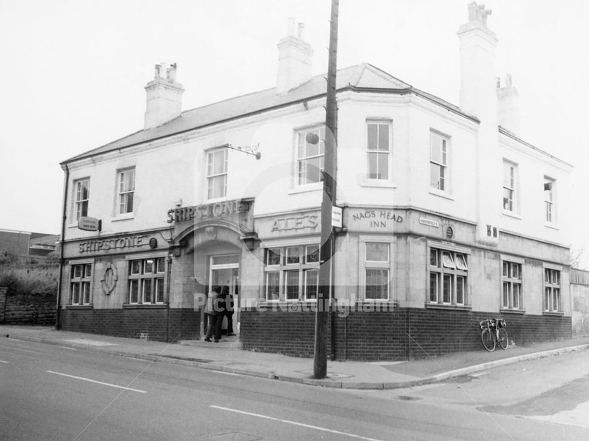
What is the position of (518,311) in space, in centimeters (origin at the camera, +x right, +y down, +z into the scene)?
(759, 309, 2179)

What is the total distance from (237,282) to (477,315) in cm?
767

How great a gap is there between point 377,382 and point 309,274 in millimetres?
5388

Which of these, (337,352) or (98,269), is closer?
(337,352)

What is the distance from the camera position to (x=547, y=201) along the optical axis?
24697 millimetres

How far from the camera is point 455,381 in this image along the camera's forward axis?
14.4 m

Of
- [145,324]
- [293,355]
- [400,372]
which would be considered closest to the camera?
[400,372]

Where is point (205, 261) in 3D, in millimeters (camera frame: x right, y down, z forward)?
(-3013, 1390, 21810)

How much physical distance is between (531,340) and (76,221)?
18111 millimetres

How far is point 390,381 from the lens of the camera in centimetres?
1350

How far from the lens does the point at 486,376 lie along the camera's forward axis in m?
15.1

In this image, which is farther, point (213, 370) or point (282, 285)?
point (282, 285)

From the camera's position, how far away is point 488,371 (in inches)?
626

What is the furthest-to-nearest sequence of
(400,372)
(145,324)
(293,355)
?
1. (145,324)
2. (293,355)
3. (400,372)

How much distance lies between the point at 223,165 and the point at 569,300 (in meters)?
14.5

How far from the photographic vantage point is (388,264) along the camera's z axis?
17393mm

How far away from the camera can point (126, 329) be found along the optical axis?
23291 mm

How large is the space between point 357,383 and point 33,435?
7205 mm

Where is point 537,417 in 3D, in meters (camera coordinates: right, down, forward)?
(3.85, 3.12, 10.20)

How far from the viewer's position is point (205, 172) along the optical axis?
21513mm

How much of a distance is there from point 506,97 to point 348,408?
18.7m

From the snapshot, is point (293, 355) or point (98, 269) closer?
point (293, 355)

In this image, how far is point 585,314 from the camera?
85.5 feet
